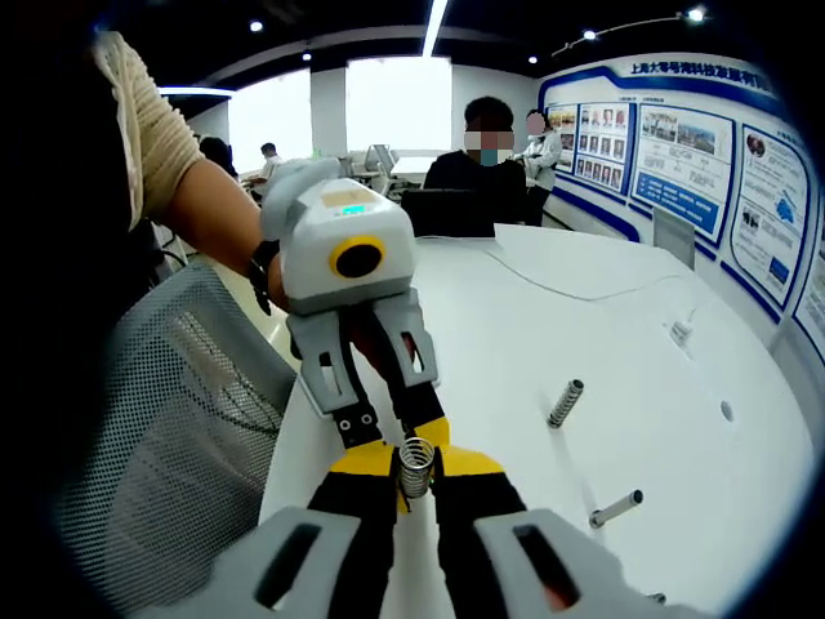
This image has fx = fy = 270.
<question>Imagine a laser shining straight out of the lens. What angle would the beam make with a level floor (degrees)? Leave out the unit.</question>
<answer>35</answer>
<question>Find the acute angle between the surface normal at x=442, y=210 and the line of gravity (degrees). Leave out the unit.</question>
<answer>81</answer>
